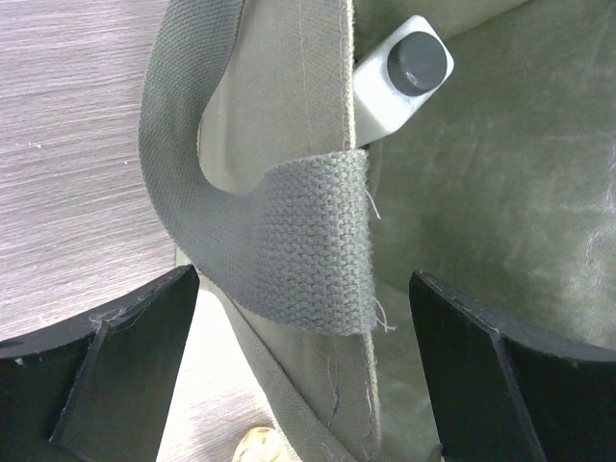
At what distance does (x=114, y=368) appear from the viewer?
86 millimetres

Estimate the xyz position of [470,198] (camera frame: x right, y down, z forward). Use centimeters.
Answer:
(12.2, -2.6, 28.4)

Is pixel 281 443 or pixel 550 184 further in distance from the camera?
pixel 281 443

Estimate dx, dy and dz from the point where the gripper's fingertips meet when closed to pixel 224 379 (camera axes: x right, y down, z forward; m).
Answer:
(-0.079, 0.125, 0.214)

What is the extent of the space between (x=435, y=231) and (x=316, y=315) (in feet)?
0.853

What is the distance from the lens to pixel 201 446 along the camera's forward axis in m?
0.358

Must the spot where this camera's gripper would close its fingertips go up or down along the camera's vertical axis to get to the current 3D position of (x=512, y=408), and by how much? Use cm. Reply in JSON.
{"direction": "down", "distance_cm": 1.9}

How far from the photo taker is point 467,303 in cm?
10.8

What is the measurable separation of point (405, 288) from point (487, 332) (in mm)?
257

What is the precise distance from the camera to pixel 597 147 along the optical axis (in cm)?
20.6

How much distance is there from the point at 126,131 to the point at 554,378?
34.9 cm

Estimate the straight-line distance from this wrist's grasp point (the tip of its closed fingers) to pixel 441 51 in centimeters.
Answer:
16.7

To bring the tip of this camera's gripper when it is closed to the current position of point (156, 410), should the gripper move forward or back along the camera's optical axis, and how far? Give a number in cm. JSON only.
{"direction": "back", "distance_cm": 3.8}

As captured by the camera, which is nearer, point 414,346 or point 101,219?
point 414,346

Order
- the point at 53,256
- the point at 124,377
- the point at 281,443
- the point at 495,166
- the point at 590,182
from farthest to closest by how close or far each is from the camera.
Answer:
the point at 281,443 → the point at 53,256 → the point at 495,166 → the point at 590,182 → the point at 124,377

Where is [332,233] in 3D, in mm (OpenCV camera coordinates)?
(5, 0, 75)

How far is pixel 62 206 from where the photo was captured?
1.023 ft

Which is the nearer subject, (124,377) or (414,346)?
(124,377)

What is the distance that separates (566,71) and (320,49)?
21.1cm

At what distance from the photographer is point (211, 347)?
14.10 inches

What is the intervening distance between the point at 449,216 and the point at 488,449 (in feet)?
0.775

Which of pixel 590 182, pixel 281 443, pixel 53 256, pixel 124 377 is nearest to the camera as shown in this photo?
pixel 124 377

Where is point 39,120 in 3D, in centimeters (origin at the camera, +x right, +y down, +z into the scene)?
(-21.9, -9.2, 30.4)

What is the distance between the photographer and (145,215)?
335mm

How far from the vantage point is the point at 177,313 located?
0.128 metres

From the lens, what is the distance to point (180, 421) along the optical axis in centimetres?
35.1

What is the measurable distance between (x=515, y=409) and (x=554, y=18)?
24.9 centimetres
